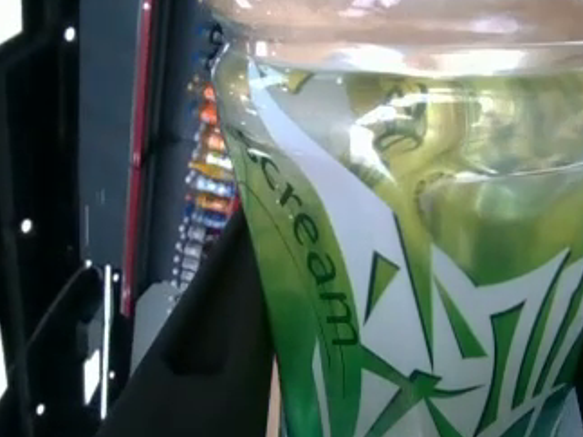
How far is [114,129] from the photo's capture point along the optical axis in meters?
2.06

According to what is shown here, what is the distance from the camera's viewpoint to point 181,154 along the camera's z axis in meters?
2.11

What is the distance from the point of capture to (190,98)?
2.00 meters

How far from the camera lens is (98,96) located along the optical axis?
202.4cm

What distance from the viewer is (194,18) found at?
6.187 ft

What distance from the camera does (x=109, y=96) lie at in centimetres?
201.0
